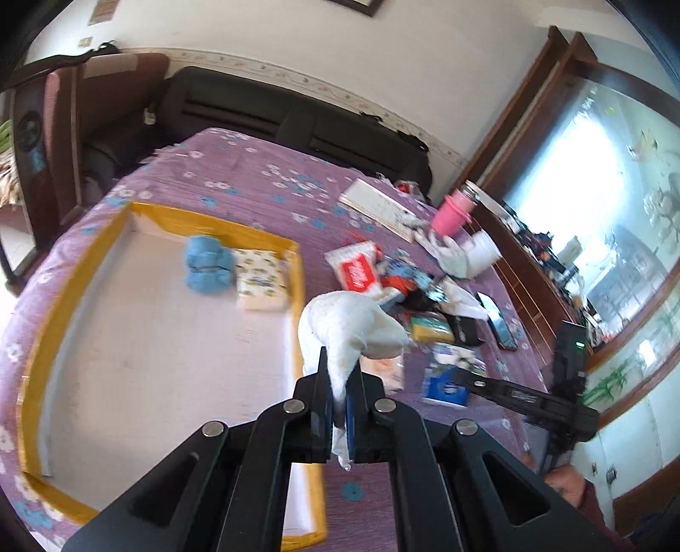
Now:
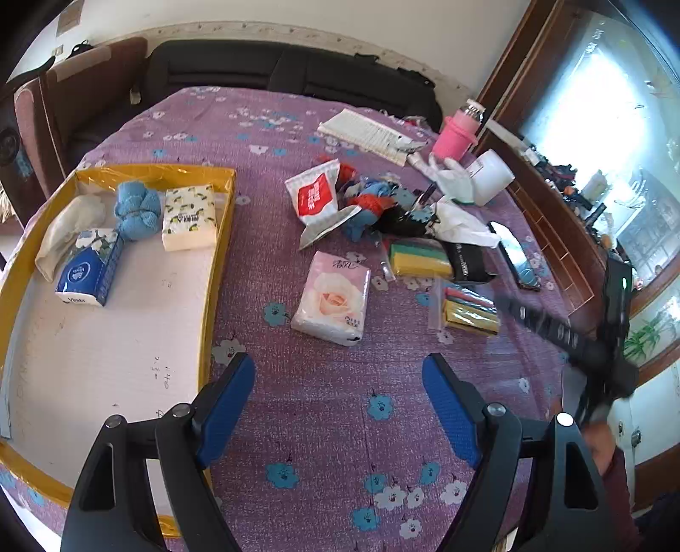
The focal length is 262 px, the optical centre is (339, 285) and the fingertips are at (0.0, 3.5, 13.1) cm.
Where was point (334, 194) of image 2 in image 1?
[375, 275]
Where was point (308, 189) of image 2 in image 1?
[349, 266]
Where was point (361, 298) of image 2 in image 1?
[400, 361]
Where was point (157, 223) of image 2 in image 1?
[230, 281]
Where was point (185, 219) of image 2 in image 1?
[260, 284]
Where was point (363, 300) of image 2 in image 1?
[402, 362]
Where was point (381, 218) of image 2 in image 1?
[407, 297]
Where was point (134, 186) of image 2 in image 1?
[209, 242]
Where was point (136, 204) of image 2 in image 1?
[212, 261]
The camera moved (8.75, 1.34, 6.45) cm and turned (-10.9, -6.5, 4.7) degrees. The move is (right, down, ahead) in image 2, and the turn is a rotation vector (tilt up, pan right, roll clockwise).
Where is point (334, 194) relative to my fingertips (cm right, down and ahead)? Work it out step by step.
Same point in image 1: (375, 275)
Lens distortion: small
Without the rotation = (375, 275) rotated by (10.9, 6.5, -4.7) degrees = (404, 219)
Disparity in x = 404 - 334 = 70 px
Pixels from centre = 404 - 339 = 65 px
Depth = (focal length * move right - pixels from centre * move ahead) / disparity = (262 * 8.75 - 65 * 6.45) / 70 = (2292.5 - 419.25) / 70 = 1873.25 / 70 = 26.8 cm
Right of the camera: about -0.5 cm
Down from the camera: about -9.7 cm
Offset = (right, down, depth) - fingertips = (-0.5, -9.7, 26.8) - (0.0, 3.5, 13.1) = (-0.5, -13.2, 13.7) cm
Between the fingers? no
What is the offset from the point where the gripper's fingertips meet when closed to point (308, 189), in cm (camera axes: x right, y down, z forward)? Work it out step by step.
Same point in image 1: (349, 266)
Lens distortion: small
Without the rotation = (349, 266) rotated by (10.9, 6.5, -4.7) degrees = (376, 212)
Disparity in x = 376 - 308 = 68 px
Pixels from centre = 376 - 339 = 37 px
Depth = (focal length * move right - pixels from centre * move ahead) / disparity = (262 * 8.75 - 37 * 6.45) / 68 = (2292.5 - 238.65) / 68 = 2053.85 / 68 = 30.2 cm
Right of the camera: about -3.7 cm
Down from the camera: about -11.6 cm
Offset = (right, down, depth) - fingertips = (-3.7, -11.6, 30.2) - (0.0, 3.5, 13.1) = (-3.7, -15.1, 17.1) cm
Between the fingers? no
